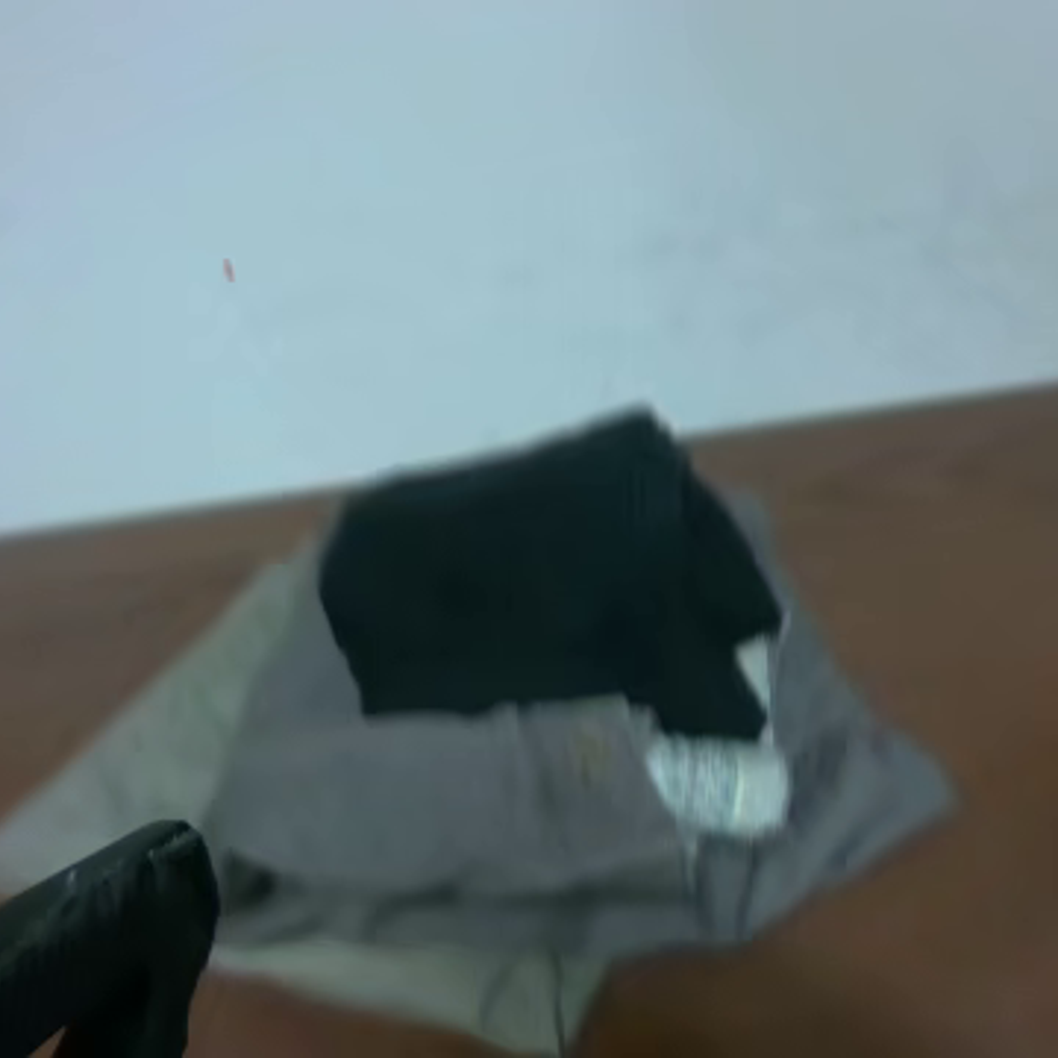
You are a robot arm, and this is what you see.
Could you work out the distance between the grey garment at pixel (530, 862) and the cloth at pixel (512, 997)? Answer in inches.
2.4 inches
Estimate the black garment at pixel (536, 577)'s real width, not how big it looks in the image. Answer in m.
0.192 metres
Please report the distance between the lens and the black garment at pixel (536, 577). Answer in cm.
39.9 centimetres
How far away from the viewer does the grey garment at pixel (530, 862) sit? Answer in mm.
307 millimetres
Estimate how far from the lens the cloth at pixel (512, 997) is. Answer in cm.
33.1 centimetres
